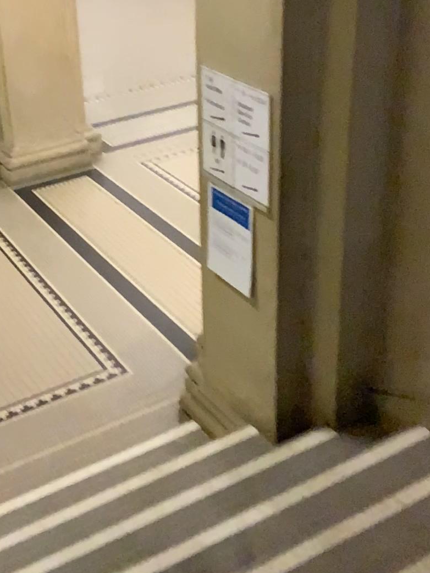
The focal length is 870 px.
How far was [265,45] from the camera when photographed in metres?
2.88

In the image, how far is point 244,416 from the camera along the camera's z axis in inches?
150

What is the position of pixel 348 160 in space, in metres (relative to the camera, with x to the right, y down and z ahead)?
(0.45, -0.43, 2.96)

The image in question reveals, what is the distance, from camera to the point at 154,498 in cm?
337

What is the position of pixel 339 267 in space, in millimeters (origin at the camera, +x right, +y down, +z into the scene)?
(448, -70, 3198)

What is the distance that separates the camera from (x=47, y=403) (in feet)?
14.5

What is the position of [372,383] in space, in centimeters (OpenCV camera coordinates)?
(61, 37, 350)

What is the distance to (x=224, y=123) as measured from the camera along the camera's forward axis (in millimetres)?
3210

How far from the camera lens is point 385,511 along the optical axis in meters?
2.78

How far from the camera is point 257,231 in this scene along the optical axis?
10.7 feet

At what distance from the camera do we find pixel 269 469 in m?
3.41

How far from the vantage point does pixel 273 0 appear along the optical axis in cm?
277
